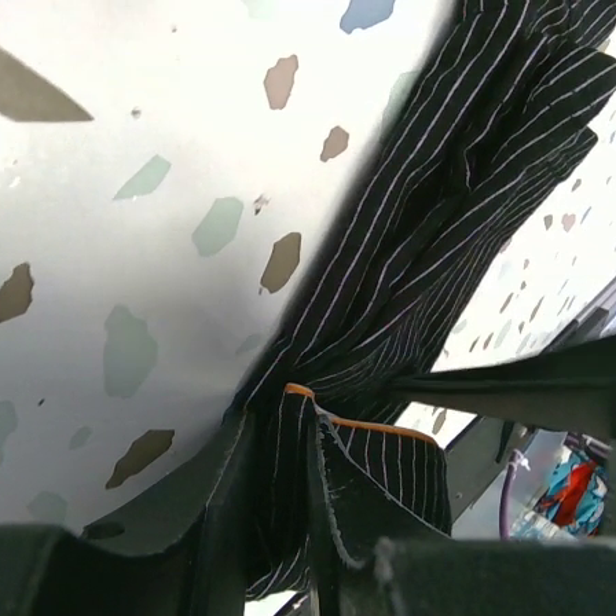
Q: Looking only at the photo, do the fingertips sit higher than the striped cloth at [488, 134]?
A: no
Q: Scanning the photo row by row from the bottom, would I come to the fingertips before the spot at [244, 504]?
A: no
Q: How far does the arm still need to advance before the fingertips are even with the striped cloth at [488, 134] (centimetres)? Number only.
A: 6.3
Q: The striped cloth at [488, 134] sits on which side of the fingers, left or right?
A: right
